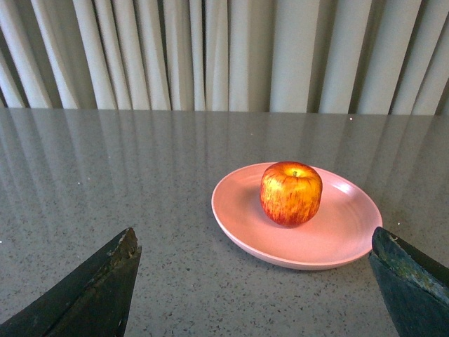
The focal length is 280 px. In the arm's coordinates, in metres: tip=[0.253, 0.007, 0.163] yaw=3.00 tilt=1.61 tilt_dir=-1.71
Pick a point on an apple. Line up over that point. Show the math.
Apple: at (290, 184)
Going straight down, the gripper lands: below the image
Gap right in the image ~ 0.064 m
Gap up in the image ~ 0.176 m
Image right, in the arm's axes = (cos(yaw), sin(yaw)) = (cos(3.00), sin(3.00)) = (-0.990, 0.141)
Image up, in the arm's axes = (-sin(yaw), cos(yaw)) = (-0.141, -0.990)
Move = gap right * image right + gap up * image up = 0.064 * (-0.990, 0.141) + 0.176 * (-0.141, -0.990) = (-0.088, -0.165) m
Goal = tip + move = (0.253, 0.007) + (-0.088, -0.165) = (0.165, -0.158) m
Distance to move = sqrt((-0.088)**2 + (-0.165)**2) = 0.187 m
Lined up to begin with (within 0.02 m)? 0.187 >= 0.02, so no
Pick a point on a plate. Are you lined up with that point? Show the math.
Plate: at (334, 239)
Going straight down, the gripper lands: below the image
Gap right in the image ~ 0.119 m
Gap up in the image ~ 0.162 m
Image right, in the arm's axes = (cos(yaw), sin(yaw)) = (cos(3.00), sin(3.00)) = (-0.990, 0.141)
Image up, in the arm's axes = (-sin(yaw), cos(yaw)) = (-0.141, -0.990)
Move = gap right * image right + gap up * image up = 0.119 * (-0.990, 0.141) + 0.162 * (-0.141, -0.990) = (-0.141, -0.144) m
Goal = tip + move = (0.253, 0.007) + (-0.141, -0.144) = (0.112, -0.137) m
Distance to move = sqrt((-0.141)**2 + (-0.144)**2) = 0.202 m
Lined up (within 0.02 m)? 0.202 >= 0.02, so no
